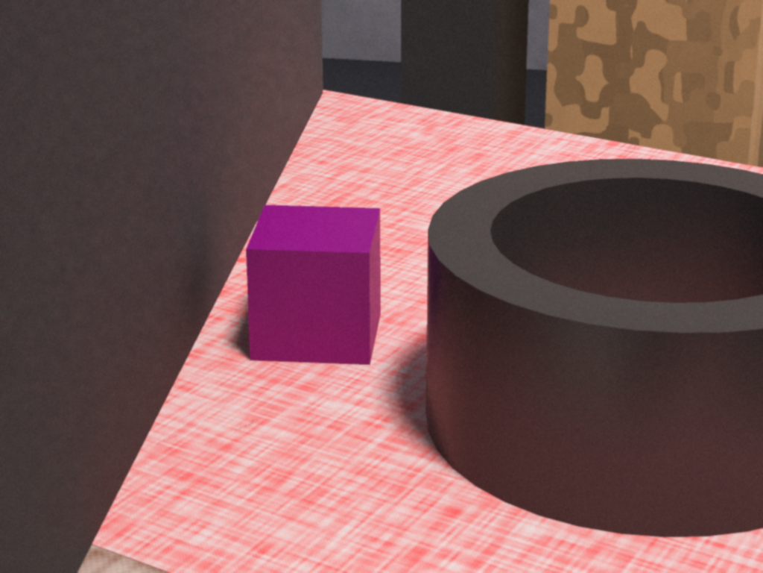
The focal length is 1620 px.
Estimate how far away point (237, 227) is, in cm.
48.1
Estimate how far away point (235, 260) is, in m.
0.479
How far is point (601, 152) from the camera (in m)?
0.571
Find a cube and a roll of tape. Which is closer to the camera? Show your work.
Cube: pixel (314, 284), depth ≈ 41.1 cm
Roll of tape: pixel (599, 366), depth ≈ 33.2 cm
Comparison: 33.2 < 41.1
Answer: roll of tape
